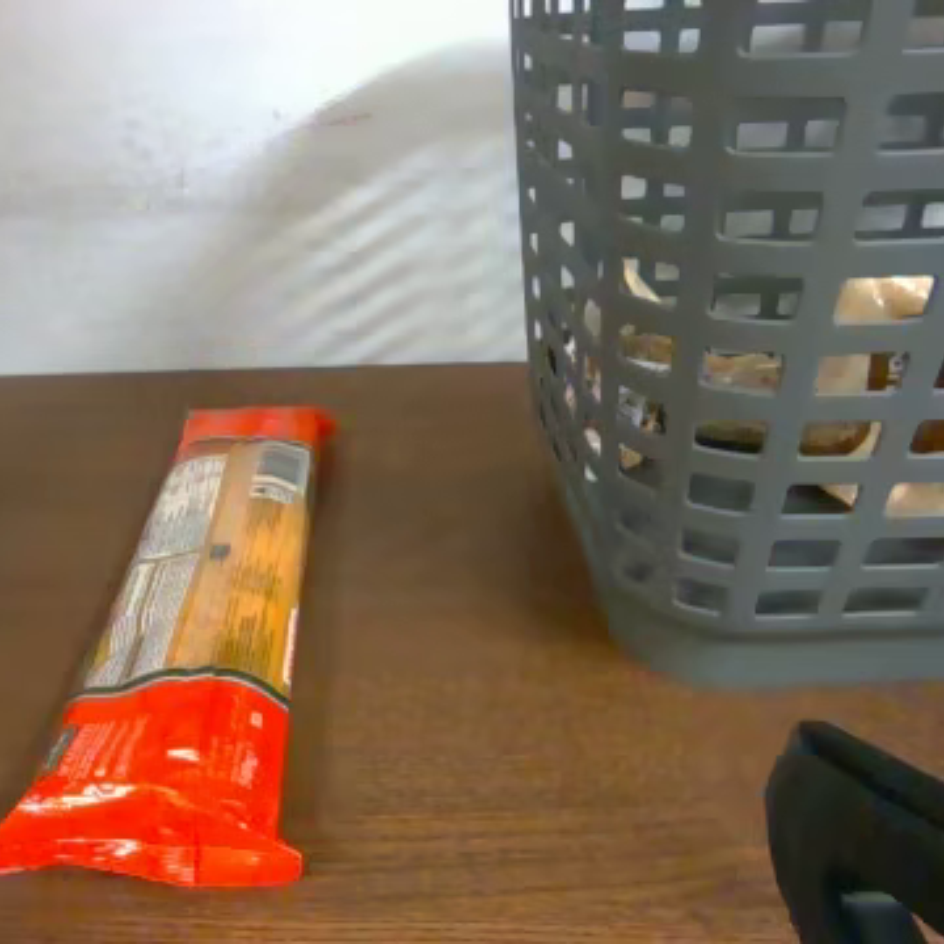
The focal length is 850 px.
- Tell me the sideways offset of the orange packet seen at (150,803) relative to the end effector. Give it in centimeters.
- left by 6.3 cm
- How far to go forward till I'm level with the orange packet seen at (150,803)? Give it in centimeters.
- 11.9 cm
